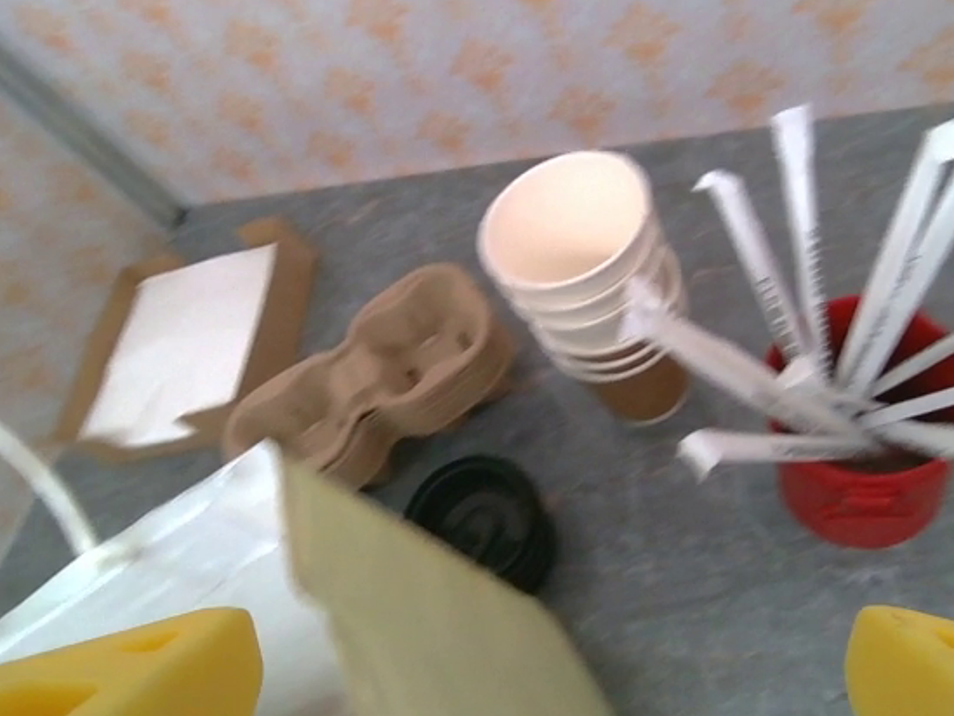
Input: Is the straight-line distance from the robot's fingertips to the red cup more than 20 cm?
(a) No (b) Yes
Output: (b)
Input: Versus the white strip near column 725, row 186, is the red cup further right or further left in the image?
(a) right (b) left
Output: (a)
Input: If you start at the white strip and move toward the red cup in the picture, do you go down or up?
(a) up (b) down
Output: (b)
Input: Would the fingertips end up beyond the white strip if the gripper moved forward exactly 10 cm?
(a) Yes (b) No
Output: (b)
